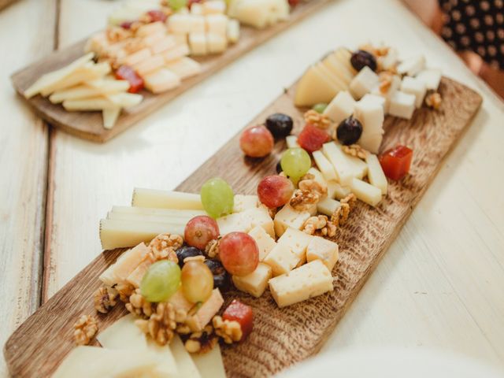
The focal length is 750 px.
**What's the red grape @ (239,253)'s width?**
Something like 0.8 inches.

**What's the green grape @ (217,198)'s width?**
Something like 0.7 inches.

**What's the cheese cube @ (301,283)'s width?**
Something like 0.7 inches.

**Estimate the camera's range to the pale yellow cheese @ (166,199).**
The camera is 17.8 inches from the pale yellow cheese @ (166,199).

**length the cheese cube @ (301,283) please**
Roughly 1.3 inches.

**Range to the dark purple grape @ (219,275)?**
The camera is 16.2 inches from the dark purple grape @ (219,275).

